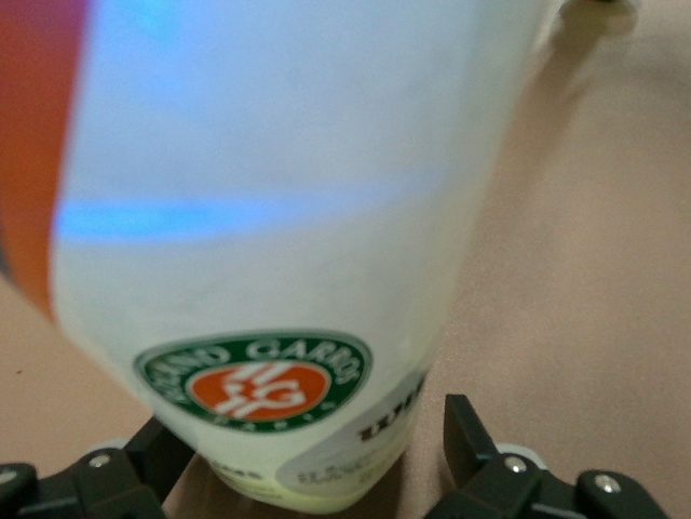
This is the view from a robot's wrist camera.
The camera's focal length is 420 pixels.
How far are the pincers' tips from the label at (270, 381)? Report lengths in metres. The label at (270, 381) sits 0.10 m from the gripper's fingertips.
